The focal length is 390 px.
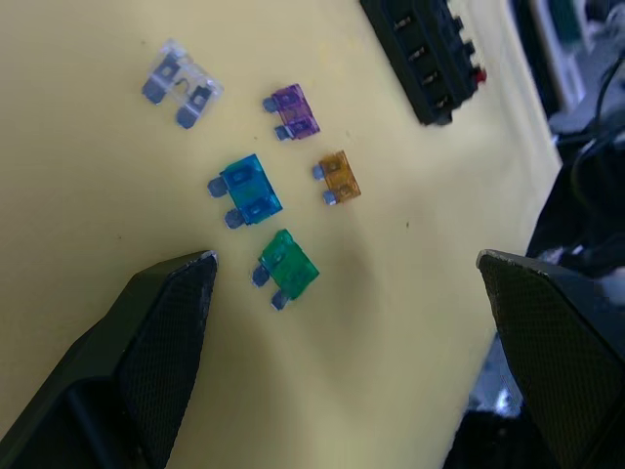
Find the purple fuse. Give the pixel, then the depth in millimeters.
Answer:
[291, 109], 130 millimeters

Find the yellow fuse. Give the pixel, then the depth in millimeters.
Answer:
[339,176], 140 millimeters

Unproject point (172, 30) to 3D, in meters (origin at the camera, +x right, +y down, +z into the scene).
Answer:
(-0.038, -0.055, 0.103)

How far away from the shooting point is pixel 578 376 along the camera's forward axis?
0.207ft

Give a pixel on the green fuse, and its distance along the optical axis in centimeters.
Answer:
(288, 267), 11.2 centimeters

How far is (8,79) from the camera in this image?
75mm

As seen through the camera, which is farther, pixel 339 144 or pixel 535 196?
pixel 535 196

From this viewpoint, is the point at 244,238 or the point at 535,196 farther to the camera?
the point at 535,196

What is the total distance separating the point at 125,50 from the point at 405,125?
0.149 meters

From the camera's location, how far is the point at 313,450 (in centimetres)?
10.6

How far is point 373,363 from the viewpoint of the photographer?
0.131 metres

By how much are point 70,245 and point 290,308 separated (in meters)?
0.058

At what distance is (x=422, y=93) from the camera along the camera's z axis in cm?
20.8

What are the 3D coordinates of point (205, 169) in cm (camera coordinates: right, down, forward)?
(-2.9, -1.7, 10.3)

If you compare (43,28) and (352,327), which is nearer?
(43,28)

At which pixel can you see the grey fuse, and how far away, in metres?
[181, 85], 0.099 metres

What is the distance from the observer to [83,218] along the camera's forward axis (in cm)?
8.0

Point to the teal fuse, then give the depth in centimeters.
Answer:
(249, 191), 10.8 centimeters

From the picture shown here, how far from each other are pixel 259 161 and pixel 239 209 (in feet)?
0.065

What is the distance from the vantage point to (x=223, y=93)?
0.113 m

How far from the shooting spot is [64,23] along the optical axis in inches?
3.32

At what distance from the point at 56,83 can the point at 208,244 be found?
0.159 ft
